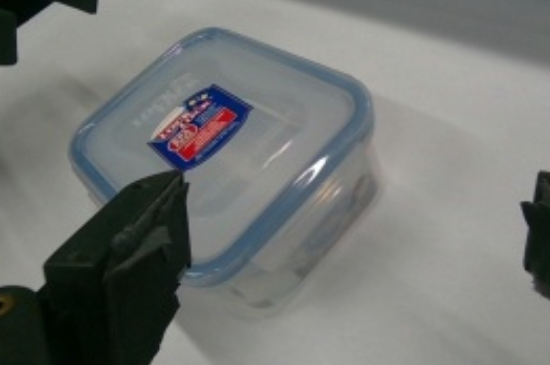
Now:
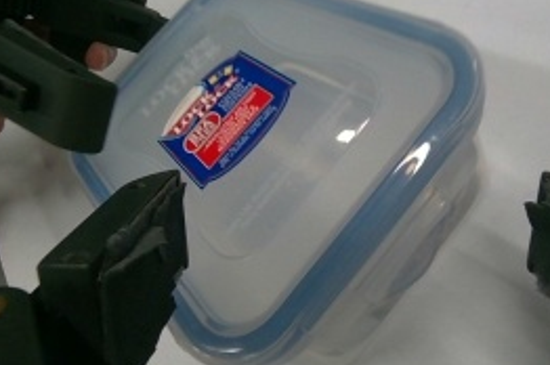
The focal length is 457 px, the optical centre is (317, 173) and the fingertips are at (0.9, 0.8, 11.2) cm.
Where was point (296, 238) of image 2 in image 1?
[244, 206]
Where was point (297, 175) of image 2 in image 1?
[248, 167]
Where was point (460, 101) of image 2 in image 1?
[355, 126]
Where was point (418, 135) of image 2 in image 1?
[326, 147]
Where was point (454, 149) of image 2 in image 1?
[349, 154]
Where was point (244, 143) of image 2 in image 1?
[214, 145]
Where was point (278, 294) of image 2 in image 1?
[230, 239]
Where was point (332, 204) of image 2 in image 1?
[268, 188]
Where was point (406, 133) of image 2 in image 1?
[319, 145]
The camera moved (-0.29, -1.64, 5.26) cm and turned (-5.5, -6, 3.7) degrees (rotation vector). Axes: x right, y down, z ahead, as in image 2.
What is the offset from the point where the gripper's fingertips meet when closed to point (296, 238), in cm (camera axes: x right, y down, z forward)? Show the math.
Same point in image 1: (244, 206)
Lens distortion: small
Without the rotation = (244, 206) rotated by (5.5, 6, -3.7) degrees = (293, 165)
Parallax in y = 165 - 238 = -73 px
Pixels from centre = 165 - 173 = -8 px
Depth = (focal length * move down - pixels from centre * move ahead) / parallax = (457 * (-1.64) - (-8) * 5.26) / (-73) = (-749.48 - (-42.08)) / (-73) = -707.4 / (-73) = 9.7 cm
Right of the camera = (x - centre x) * depth / focal length = (296 - 317) * 9.7 / 457 = -0.4 cm
Down from the camera = (y - centre y) * depth / focal length = (238 - 173) * 9.7 / 457 = 1.4 cm
Offset = (right, down, depth) - fingertips = (-0.4, 1.4, 9.7) - (0.9, 0.8, 11.2) = (-1.3, 0.6, -1.5) cm
Is that point where the fingertips would close? yes
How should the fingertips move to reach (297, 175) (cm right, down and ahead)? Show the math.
Same point in image 1: (248, 167)
Lens distortion: small
Without the rotation = (248, 167) rotated by (5.5, 6, -3.7) degrees = (294, 126)
Parallax in y = 126 - 175 = -49 px
Pixels from centre = 126 - 173 = -47 px
Depth = (focal length * move down - pixels from centre * move ahead) / parallax = (457 * (-1.64) - (-47) * 5.26) / (-49) = (-749.48 - (-247.22)) / (-49) = -502.26 / (-49) = 10.3 cm
Right of the camera = (x - centre x) * depth / focal length = (297 - 317) * 10.3 / 457 = -0.5 cm
Down from the camera = (y - centre y) * depth / focal length = (175 - 173) * 10.3 / 457 = 0.0 cm
Offset = (right, down, depth) - fingertips = (-0.5, 0.0, 10.3) - (0.9, 0.8, 11.2) = (-1.4, -0.8, -0.9) cm
Is that point where the fingertips would close? maybe
